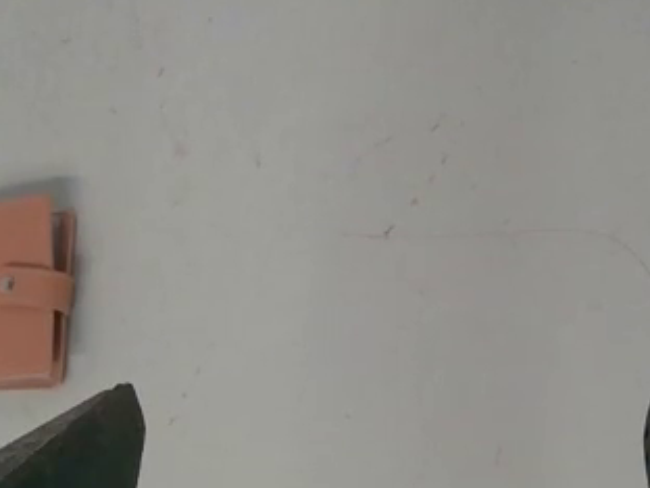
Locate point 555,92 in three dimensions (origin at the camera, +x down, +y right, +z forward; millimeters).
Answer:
(-75, 116, 447)

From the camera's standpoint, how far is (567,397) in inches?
16.19

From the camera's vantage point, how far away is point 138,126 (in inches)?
21.34

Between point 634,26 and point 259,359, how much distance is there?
255 millimetres

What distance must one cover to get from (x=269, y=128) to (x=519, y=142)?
14.1cm

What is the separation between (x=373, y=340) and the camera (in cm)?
45.6

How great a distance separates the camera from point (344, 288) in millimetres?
468

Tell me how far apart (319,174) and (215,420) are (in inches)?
5.61

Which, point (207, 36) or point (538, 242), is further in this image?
point (207, 36)

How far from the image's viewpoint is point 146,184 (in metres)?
0.530

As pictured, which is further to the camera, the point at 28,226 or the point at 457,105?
the point at 28,226

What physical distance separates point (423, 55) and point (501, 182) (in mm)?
84

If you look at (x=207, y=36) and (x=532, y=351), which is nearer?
(x=532, y=351)

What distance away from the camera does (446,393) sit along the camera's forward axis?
0.435 meters

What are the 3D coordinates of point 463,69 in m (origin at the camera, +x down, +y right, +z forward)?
(-0.090, 0.073, 0.469)

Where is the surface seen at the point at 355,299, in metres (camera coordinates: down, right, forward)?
(0.029, 0.017, 0.464)

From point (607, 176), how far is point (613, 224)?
0.024 meters

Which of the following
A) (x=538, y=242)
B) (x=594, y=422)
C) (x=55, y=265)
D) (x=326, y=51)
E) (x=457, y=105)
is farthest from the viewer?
(x=55, y=265)

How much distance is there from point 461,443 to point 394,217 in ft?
0.394

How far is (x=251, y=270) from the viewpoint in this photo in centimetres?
49.2

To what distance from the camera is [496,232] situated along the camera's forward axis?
1.452 feet

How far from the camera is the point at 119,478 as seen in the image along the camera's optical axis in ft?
0.453

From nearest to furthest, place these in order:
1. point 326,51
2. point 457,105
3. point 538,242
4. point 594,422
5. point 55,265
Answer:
point 594,422 → point 538,242 → point 457,105 → point 326,51 → point 55,265
